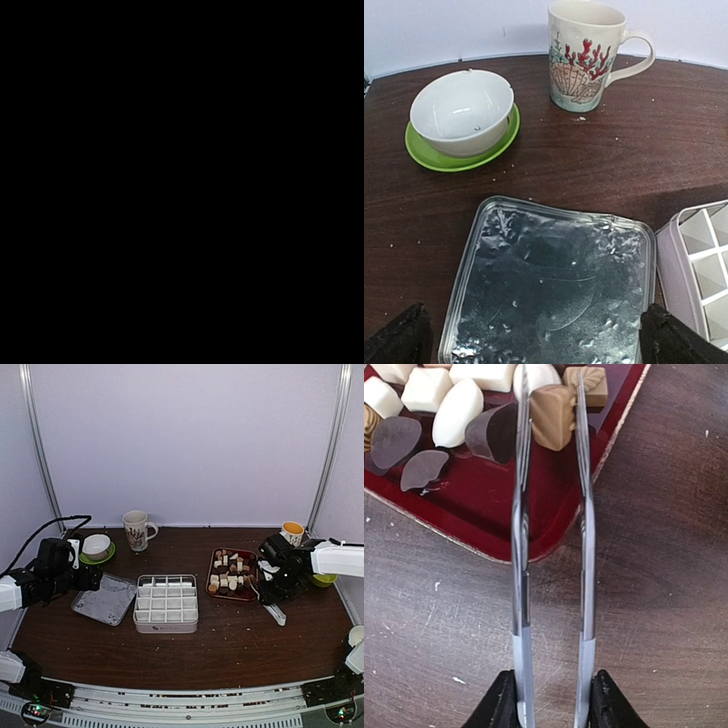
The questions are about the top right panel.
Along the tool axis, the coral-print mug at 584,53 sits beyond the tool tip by 9.1 inches.
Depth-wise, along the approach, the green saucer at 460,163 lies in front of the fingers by 8.4 inches.
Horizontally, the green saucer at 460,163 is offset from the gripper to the left.
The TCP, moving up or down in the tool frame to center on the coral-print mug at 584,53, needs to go 4.8 inches up.
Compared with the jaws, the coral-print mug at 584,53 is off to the right.
